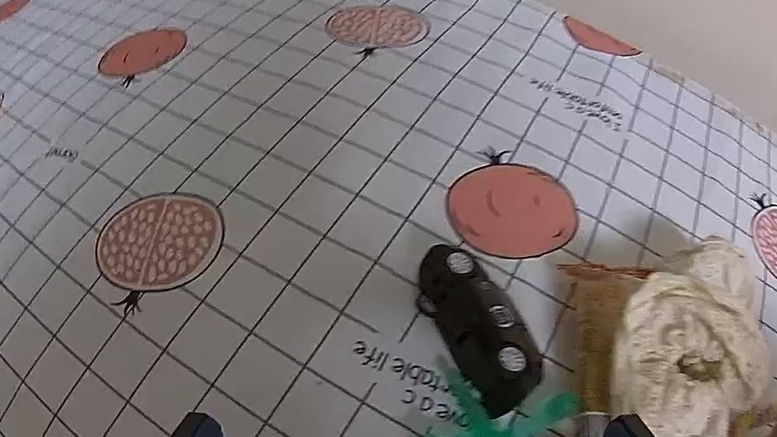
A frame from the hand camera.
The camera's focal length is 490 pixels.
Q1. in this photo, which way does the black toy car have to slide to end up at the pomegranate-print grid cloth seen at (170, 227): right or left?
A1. left

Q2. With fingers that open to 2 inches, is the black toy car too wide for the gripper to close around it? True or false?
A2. False.

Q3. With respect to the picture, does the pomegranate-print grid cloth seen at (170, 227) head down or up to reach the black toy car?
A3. down

